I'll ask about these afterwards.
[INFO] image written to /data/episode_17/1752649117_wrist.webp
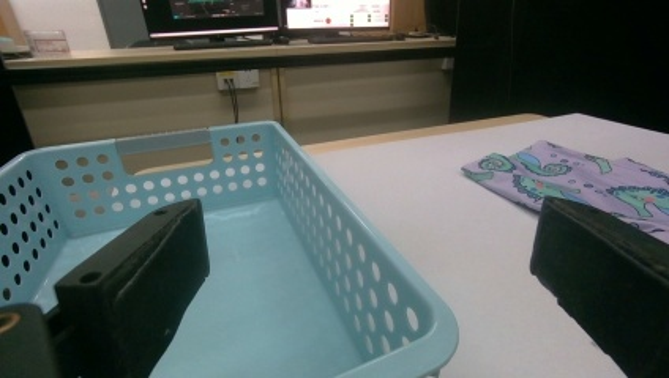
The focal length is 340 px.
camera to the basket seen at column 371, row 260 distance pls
16.2 centimeters
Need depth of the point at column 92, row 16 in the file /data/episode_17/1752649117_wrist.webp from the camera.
219.0 centimeters
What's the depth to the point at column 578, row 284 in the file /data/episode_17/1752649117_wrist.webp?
7.6 centimeters
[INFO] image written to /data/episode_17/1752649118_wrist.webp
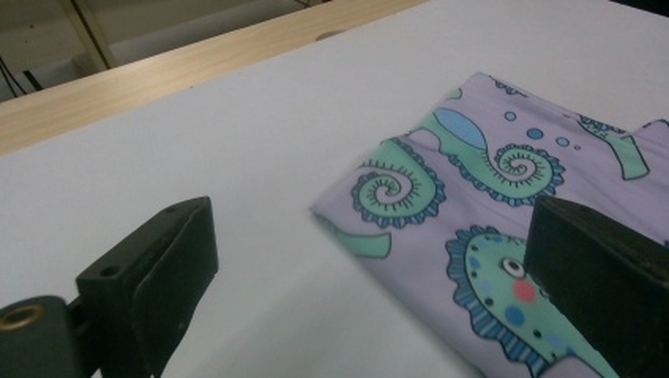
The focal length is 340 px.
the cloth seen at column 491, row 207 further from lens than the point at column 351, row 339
yes
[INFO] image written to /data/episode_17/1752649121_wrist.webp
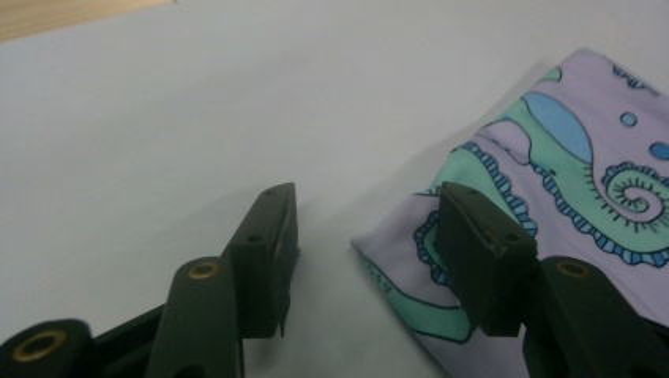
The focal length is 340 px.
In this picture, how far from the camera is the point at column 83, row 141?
11.0 centimeters
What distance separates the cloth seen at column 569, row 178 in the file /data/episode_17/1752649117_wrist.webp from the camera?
37.5 centimeters
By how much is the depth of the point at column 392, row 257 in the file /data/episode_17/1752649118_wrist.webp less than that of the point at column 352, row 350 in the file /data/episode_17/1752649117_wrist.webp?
6.1 centimeters
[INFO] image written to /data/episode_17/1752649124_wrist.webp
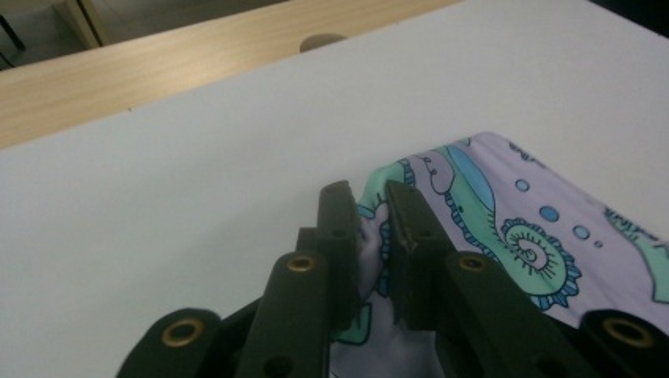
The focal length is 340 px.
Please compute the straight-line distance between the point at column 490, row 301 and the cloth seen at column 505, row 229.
9.7 centimeters
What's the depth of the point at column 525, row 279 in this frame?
11.8 centimeters
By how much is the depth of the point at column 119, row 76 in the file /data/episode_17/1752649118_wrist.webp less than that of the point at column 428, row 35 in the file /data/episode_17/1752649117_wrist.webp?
153.6 centimeters
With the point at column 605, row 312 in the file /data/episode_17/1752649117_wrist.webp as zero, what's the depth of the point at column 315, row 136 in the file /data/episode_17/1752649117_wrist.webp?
160.4 centimeters
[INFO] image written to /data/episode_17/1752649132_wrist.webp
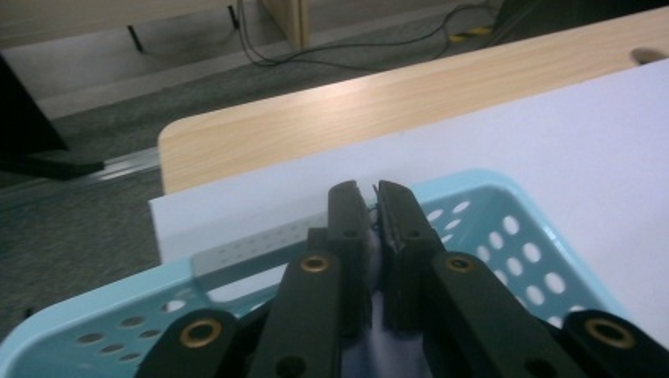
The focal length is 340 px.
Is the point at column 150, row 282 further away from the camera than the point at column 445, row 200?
no
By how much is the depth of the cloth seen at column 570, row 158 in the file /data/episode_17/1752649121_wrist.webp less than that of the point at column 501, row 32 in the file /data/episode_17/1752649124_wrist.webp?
13.2 centimeters
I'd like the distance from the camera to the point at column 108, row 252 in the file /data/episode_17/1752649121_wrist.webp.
9.5 centimeters
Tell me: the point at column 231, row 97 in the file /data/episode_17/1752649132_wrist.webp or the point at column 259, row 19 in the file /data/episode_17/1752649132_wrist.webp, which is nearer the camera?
the point at column 231, row 97 in the file /data/episode_17/1752649132_wrist.webp
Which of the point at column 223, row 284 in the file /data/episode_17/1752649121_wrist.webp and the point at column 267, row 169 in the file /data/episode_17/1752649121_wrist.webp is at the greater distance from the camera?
the point at column 267, row 169 in the file /data/episode_17/1752649121_wrist.webp
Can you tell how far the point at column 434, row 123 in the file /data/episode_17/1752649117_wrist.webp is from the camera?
196.5 centimeters
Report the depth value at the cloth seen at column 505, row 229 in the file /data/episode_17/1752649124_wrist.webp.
14.6 centimeters
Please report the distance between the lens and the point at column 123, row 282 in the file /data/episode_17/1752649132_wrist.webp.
12.6 centimeters
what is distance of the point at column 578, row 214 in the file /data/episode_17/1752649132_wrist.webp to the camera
24.8 centimeters
